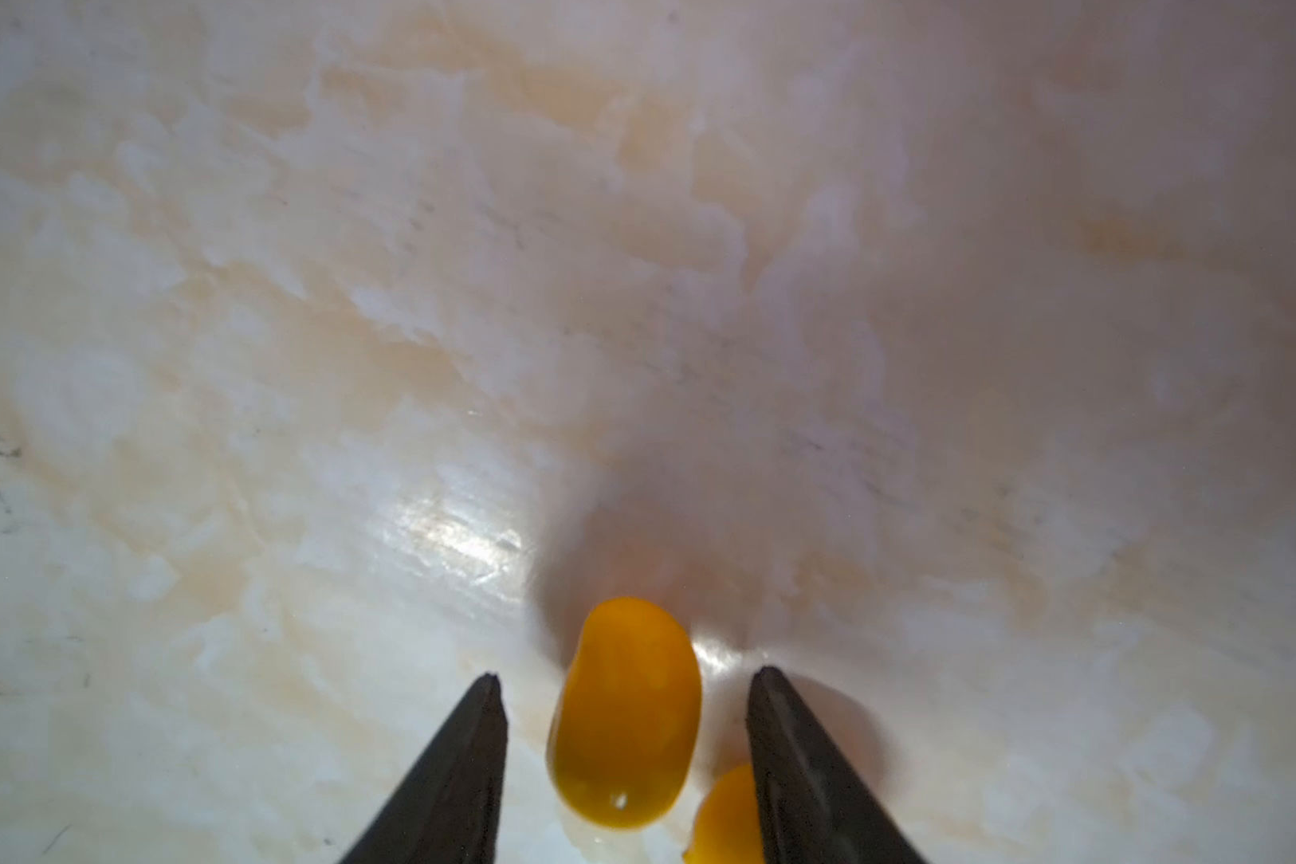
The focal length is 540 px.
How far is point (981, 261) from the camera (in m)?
0.091
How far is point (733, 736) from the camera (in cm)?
11.0
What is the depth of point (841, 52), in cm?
8.7
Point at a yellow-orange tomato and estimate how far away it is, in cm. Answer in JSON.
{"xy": [622, 716], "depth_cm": 9.0}
